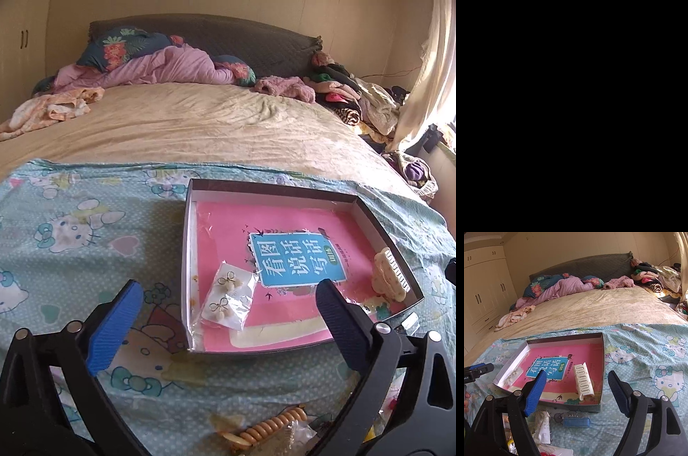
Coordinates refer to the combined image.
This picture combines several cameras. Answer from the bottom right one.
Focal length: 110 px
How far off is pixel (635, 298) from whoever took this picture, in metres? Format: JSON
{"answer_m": 0.677}
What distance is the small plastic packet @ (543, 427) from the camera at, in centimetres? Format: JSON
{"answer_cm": 13.7}
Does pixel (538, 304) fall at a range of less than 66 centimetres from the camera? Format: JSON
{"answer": false}
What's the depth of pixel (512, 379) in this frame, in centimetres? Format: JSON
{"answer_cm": 26.4}
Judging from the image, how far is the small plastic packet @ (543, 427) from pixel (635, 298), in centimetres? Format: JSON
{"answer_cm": 90.8}
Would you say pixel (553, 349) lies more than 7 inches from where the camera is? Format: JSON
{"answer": true}
